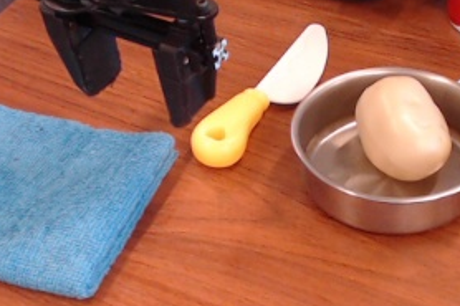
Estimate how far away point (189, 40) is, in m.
0.422
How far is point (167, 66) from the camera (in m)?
0.428
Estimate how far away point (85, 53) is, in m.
0.471
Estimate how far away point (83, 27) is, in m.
0.464
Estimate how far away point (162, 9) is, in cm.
41.4
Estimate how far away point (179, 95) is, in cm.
43.8
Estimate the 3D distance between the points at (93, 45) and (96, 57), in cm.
0.7
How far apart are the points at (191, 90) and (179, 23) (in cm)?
3.0
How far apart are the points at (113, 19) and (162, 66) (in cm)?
3.5
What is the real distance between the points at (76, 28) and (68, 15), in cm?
0.9
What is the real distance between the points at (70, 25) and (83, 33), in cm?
1.3
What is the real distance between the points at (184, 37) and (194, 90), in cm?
3.7
